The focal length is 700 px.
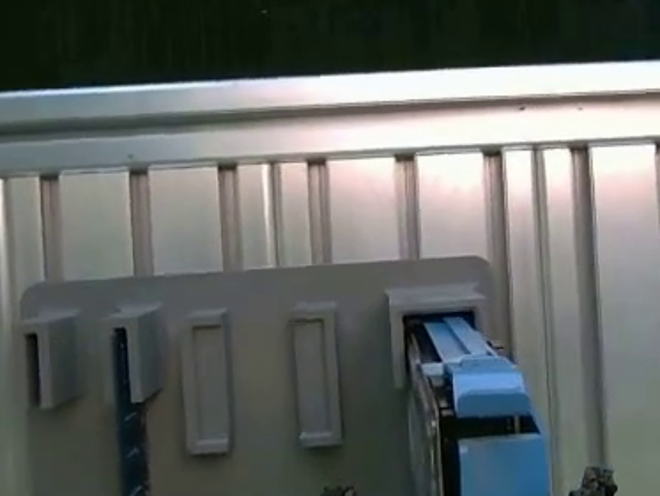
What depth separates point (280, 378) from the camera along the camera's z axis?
310 millimetres

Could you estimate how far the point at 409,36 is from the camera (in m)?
1.090

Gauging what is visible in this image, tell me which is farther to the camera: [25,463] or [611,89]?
[25,463]

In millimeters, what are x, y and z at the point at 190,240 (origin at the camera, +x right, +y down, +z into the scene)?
(-61, -4, 320)

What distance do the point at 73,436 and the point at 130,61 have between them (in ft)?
3.001

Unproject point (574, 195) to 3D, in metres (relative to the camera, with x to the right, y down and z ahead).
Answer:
(0.111, -0.024, 0.306)

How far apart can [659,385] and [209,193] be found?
0.220 metres

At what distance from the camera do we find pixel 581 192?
1.005ft

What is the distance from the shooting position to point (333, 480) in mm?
311

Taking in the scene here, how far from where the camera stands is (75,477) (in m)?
0.320

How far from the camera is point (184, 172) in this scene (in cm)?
32.0

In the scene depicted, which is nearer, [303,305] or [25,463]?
[303,305]

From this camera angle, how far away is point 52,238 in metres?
0.327

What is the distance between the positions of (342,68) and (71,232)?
0.836 meters

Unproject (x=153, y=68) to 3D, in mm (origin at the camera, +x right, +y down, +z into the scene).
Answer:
(-275, -282, 1126)

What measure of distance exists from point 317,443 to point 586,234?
15.0 cm

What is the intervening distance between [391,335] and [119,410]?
0.369ft

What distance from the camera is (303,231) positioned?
31.6 centimetres

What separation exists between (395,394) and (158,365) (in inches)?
3.99

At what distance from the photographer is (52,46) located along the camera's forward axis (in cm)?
114.2
